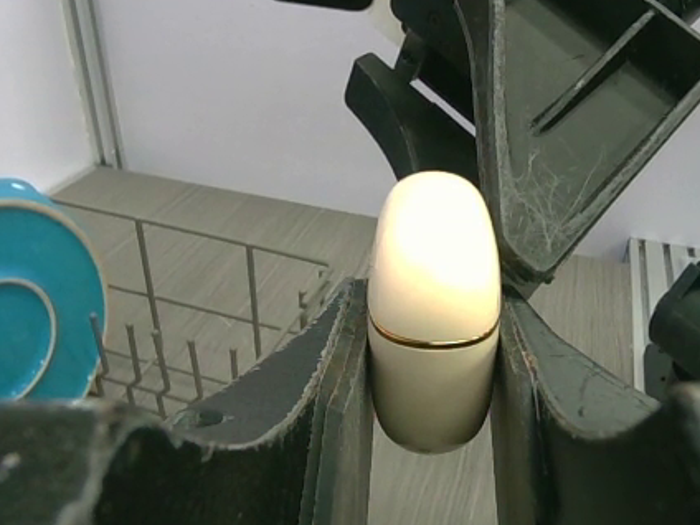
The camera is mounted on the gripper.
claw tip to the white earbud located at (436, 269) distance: 0.048 metres
